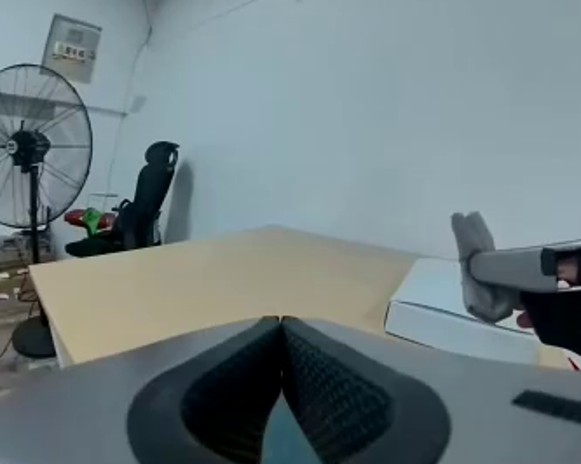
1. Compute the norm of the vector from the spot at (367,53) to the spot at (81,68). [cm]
Somewhere around 229.4 cm.
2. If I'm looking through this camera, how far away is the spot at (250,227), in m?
1.485 m from the camera.
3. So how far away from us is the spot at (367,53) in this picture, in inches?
Around 39.2 in.
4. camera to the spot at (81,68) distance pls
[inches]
Its depth is about 62.3 in.
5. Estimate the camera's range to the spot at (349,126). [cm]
The depth is 110.0 cm.
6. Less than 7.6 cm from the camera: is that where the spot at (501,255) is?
No.
